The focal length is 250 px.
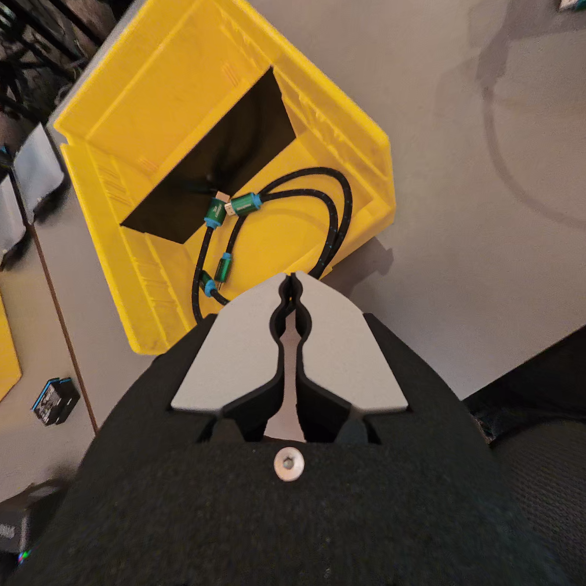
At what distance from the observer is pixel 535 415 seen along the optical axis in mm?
226

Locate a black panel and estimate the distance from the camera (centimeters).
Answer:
(228, 158), 24.3 centimeters

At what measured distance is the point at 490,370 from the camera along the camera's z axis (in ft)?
0.599

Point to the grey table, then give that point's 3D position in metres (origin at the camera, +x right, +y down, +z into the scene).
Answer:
(444, 222), at (0.128, -0.060, 0.207)

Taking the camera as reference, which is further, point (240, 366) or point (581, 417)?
point (581, 417)

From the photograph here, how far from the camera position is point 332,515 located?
42 millimetres

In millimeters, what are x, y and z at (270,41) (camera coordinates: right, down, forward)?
(-16, -179, 175)

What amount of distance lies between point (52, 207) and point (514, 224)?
65.7 cm

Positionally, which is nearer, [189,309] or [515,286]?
[515,286]

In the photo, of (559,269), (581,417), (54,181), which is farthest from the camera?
(54,181)

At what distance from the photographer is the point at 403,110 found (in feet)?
0.763

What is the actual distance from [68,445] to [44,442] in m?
0.062

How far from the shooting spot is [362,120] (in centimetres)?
13.7

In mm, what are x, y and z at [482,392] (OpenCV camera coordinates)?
(201, 106, 261)

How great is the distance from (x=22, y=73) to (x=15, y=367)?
2.654 meters

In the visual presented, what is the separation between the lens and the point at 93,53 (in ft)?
5.849

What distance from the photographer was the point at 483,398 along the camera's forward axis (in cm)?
26.1

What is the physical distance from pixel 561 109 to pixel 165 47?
361 millimetres

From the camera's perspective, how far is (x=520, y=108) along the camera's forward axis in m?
0.198

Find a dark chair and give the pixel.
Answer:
(539,412)

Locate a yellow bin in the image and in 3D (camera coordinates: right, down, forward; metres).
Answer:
[152,104], at (-0.163, -0.218, 0.285)
